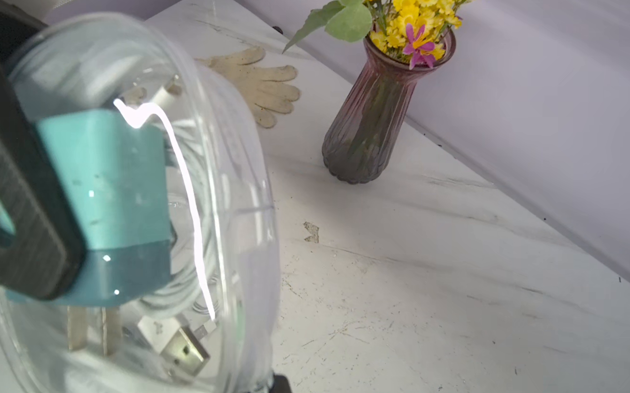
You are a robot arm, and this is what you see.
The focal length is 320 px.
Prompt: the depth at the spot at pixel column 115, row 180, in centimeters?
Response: Around 7.1 centimeters.

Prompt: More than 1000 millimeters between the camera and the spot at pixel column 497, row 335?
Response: No.

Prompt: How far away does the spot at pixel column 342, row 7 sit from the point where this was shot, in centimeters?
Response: Around 33.1 centimeters.

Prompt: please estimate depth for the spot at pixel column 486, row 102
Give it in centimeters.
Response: Around 54.7 centimeters.

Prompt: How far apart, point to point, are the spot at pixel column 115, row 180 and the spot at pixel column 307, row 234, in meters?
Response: Around 0.404 meters.

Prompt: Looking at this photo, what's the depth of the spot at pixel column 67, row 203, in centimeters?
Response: Around 6.9 centimeters.

